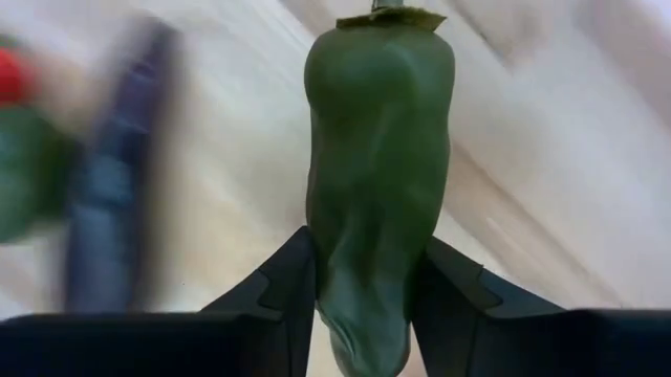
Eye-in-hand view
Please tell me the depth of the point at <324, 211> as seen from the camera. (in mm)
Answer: about 87 millimeters
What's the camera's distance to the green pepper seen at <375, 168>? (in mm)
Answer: about 77 millimeters
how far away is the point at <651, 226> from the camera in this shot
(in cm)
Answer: about 13.6 centimeters
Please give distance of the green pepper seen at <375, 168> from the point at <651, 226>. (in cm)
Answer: about 13.4 centimeters
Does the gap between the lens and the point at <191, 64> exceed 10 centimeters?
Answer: yes
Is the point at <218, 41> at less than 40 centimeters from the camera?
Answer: yes
